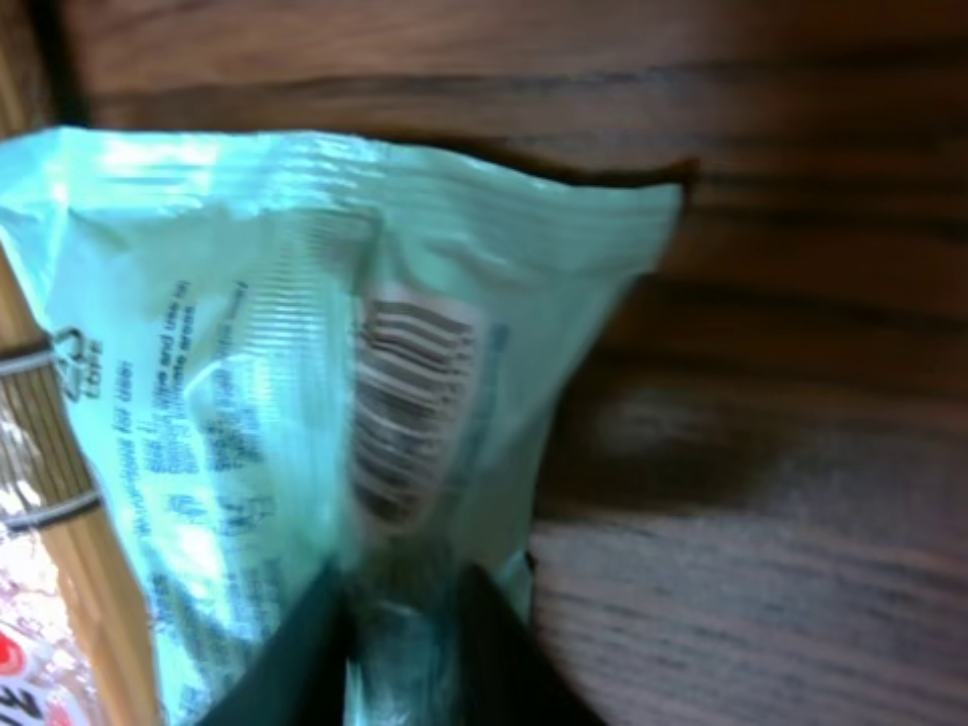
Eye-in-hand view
Operator: How much should the hand move in the plane at right angles to the fingers to point right at the green packet near (321, 299)?
A: left: 1.0 centimetres and up: 4.5 centimetres
B: left: 1.0 centimetres and down: 4.5 centimetres
Robot: A
